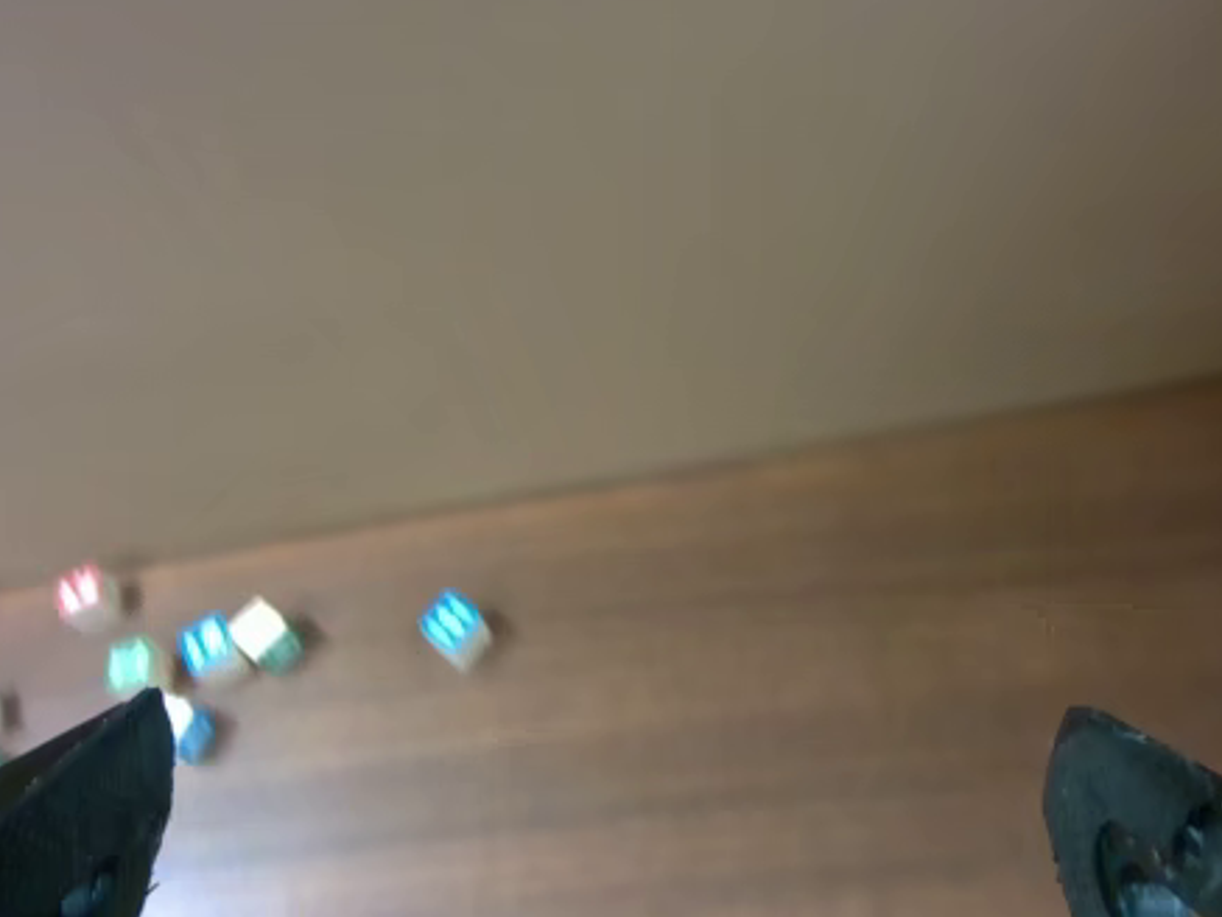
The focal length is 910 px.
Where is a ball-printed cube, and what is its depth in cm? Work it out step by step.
Location: (454, 627)
Endpoints: (432, 604), (482, 653)
Size in pixels = √((482 − 432)² + (653 − 604)²) = 70 px
Real size ≈ 4.6 cm
Distance from the camera = focal length × real size ÷ size in pixels = 910 × 4.6 ÷ 70 = 59.8 cm
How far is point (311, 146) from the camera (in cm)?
43.4
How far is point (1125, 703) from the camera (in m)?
0.511
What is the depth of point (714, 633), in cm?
57.8
